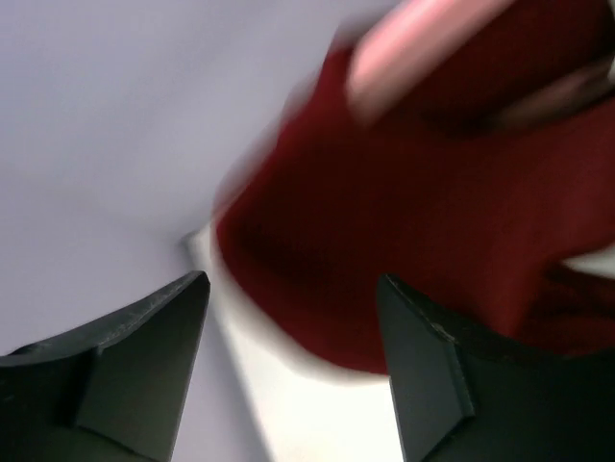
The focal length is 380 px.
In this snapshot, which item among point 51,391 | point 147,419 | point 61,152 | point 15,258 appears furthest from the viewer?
point 61,152

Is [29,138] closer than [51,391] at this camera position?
No

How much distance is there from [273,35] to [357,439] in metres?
0.593

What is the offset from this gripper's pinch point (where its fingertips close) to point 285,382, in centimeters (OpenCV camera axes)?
(-2.1, 20.1, 41.4)

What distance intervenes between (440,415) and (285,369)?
0.519m

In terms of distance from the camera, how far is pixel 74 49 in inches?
18.74

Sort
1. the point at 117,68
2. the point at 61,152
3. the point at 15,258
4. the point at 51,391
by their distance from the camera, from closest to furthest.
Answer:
the point at 51,391 < the point at 15,258 < the point at 117,68 < the point at 61,152

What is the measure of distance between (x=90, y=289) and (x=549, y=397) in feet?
1.950

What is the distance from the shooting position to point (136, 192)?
26.65 inches

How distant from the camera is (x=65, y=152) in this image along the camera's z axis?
568mm

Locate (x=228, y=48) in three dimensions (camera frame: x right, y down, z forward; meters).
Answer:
(-0.114, -0.283, 0.561)

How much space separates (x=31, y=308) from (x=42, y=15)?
34.6 centimetres

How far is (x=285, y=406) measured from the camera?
552 mm

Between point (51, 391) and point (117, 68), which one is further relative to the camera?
point (117, 68)

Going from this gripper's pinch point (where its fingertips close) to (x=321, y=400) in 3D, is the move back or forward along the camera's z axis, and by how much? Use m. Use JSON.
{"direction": "forward", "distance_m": 0.377}

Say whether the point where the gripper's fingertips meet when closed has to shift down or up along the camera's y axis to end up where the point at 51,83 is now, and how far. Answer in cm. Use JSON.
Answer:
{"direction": "up", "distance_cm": 22.0}

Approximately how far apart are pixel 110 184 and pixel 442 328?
0.671 meters

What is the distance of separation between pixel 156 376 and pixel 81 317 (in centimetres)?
47.0

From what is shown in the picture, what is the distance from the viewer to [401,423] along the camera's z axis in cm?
11.4

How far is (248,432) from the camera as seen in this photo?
1.891 ft

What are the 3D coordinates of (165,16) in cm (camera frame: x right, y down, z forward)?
(-18.4, -29.3, 49.5)

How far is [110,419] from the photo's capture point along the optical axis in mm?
78

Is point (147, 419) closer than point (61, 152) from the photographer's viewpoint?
Yes

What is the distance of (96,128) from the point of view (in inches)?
22.11

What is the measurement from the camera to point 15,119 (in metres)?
0.505

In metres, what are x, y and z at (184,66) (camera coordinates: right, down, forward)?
(-0.177, -0.252, 0.552)

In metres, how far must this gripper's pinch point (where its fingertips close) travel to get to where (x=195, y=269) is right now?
0.646
